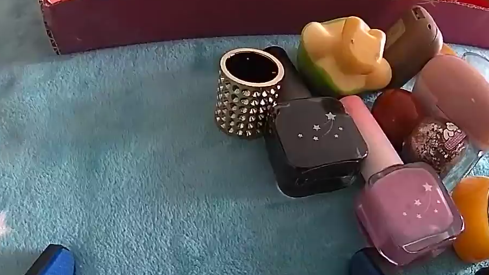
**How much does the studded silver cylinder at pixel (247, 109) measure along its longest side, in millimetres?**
I make the studded silver cylinder at pixel (247, 109) about 37 millimetres.

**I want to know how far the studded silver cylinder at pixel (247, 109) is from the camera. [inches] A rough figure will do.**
That's 5 inches.

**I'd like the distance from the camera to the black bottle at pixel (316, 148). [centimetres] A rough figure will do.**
That's 12 centimetres.

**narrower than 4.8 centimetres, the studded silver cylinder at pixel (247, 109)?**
Yes

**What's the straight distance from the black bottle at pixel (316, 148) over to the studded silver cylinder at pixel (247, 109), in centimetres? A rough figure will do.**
About 3 centimetres, straight-line.

